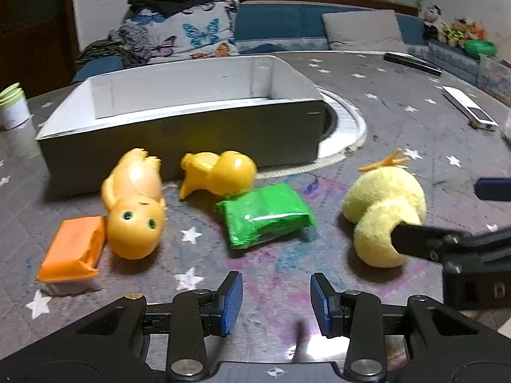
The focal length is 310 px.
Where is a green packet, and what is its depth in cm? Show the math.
Location: (271, 211)
Edge pixels: (226, 226), (303, 201)
Size in the image = √((303 − 226)² + (226 − 201)²) = 81 px
Real size ≈ 6.1 cm
Distance from the camera = focal length × real size ÷ size in the image = 310 × 6.1 ÷ 81 = 23.3 cm
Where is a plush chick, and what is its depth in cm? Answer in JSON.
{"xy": [386, 197], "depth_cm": 20.6}
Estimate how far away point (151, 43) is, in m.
1.39
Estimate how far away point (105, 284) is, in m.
0.19
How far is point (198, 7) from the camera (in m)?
1.41
